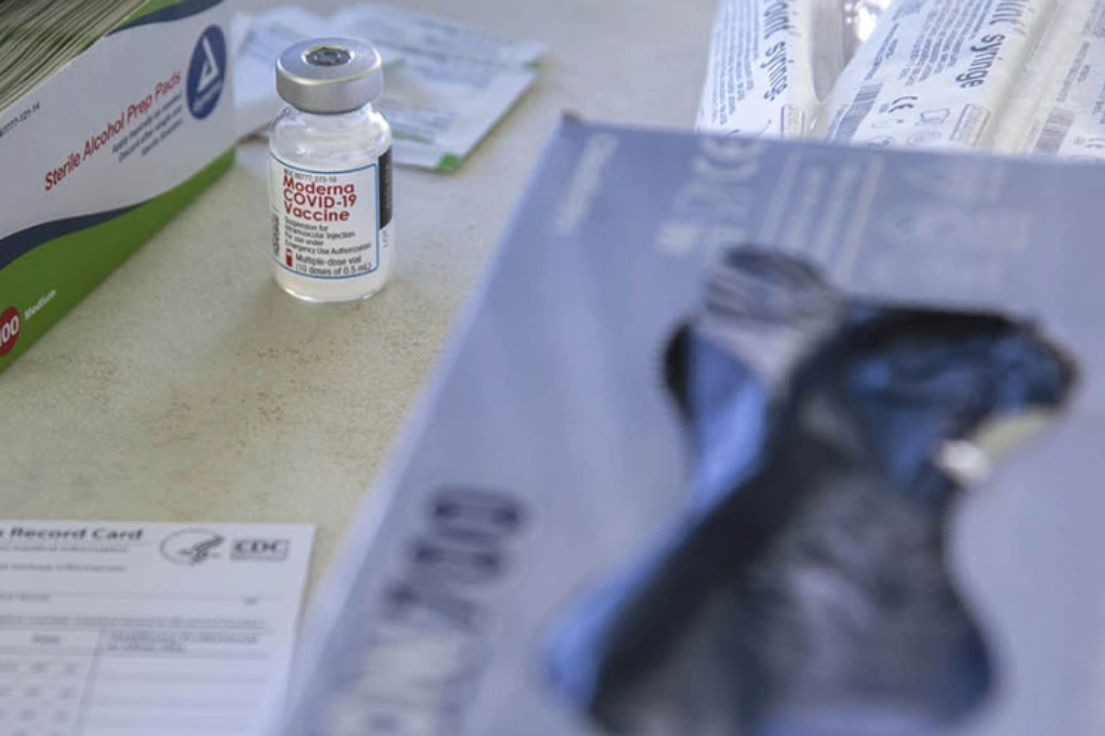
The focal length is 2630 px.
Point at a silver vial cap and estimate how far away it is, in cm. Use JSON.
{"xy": [329, 74], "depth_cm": 51.6}
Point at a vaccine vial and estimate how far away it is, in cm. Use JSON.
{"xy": [329, 174], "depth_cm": 52.1}
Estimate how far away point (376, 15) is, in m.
0.65
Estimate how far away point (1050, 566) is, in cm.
36.9
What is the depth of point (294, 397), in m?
0.52
